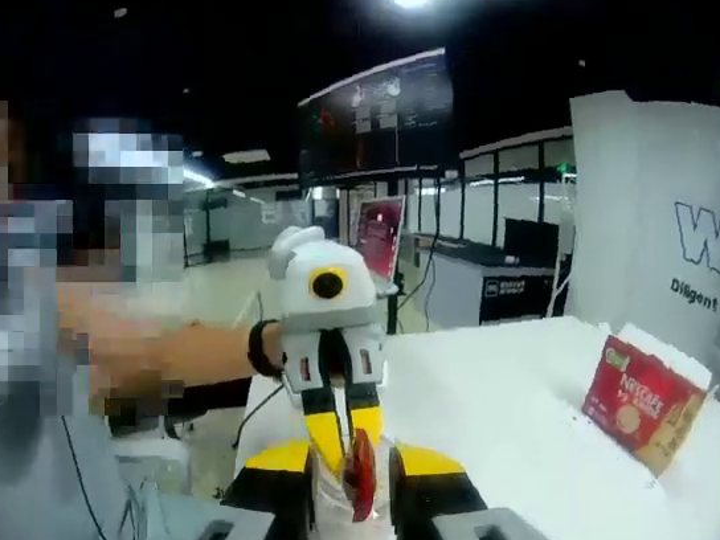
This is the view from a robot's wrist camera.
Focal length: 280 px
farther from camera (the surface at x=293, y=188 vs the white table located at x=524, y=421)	the surface at x=293, y=188
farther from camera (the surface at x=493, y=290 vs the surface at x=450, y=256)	the surface at x=450, y=256
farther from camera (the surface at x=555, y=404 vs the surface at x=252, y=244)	the surface at x=252, y=244
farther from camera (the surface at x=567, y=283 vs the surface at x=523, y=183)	the surface at x=523, y=183
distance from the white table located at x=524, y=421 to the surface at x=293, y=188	17.1 ft
